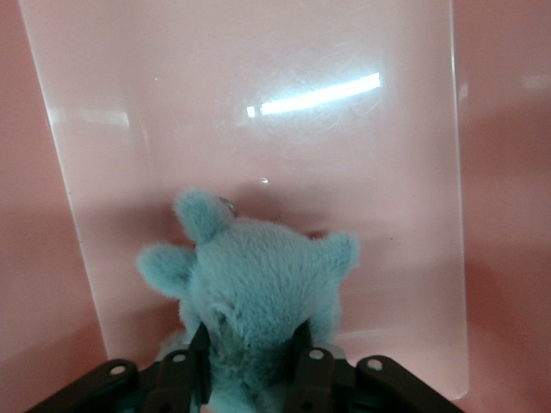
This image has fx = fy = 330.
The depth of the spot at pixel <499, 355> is 170 millimeters.
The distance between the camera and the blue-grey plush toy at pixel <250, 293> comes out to 125 millimeters.
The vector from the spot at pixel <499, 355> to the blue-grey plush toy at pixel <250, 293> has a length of 139 millimeters.
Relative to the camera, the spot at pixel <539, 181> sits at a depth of 130 millimeters.
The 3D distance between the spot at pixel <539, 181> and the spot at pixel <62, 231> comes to 229 millimeters.
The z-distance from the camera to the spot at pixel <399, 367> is 108 millimeters.
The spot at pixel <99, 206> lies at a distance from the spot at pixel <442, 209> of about 191 millimeters.
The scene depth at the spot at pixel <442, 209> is 184 millimeters.
